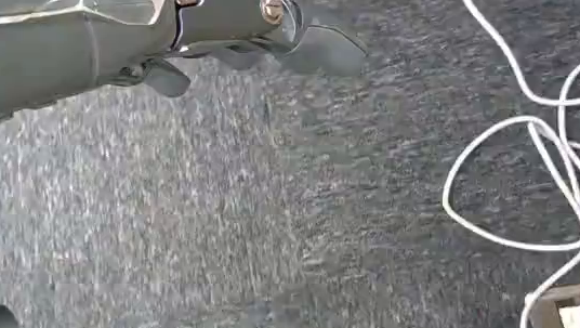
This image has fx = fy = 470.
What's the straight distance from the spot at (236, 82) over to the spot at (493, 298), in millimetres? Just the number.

400

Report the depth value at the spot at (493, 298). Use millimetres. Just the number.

528

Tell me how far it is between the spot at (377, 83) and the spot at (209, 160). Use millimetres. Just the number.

232

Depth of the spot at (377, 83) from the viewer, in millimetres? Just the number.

590

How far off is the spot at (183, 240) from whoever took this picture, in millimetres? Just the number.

584

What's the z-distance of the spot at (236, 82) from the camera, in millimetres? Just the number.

613

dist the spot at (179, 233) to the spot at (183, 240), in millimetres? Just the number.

11

